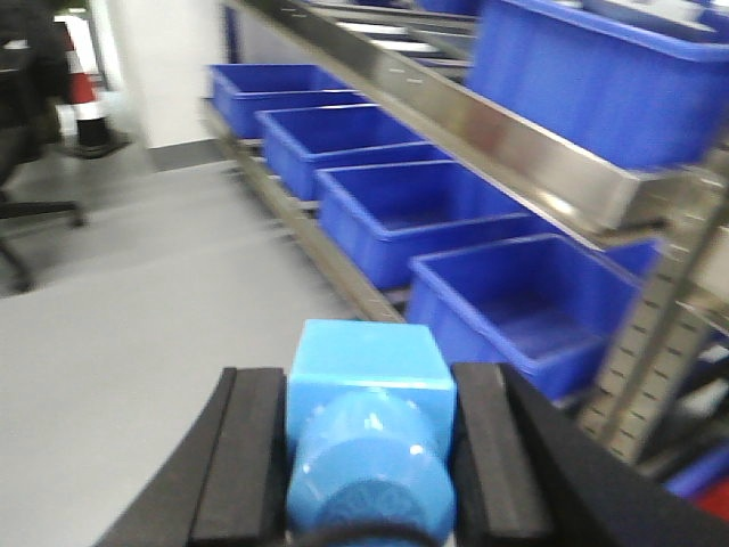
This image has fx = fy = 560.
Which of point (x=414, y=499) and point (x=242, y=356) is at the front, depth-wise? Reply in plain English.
In the comparison between point (x=414, y=499) and point (x=242, y=356), the closer to the camera is point (x=414, y=499).

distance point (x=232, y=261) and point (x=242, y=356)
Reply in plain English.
The distance from point (x=232, y=261) to point (x=242, y=356) is 0.46 meters.

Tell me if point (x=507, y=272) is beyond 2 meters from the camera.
No.

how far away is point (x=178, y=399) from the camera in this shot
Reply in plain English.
Looking through the camera, point (x=178, y=399) is about 1.51 meters away.

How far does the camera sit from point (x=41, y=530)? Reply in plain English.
The distance between the lens and point (x=41, y=530) is 1.22 meters.

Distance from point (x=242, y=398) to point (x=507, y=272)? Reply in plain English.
Between point (x=507, y=272) and point (x=242, y=398), the distance is 1.35 meters.

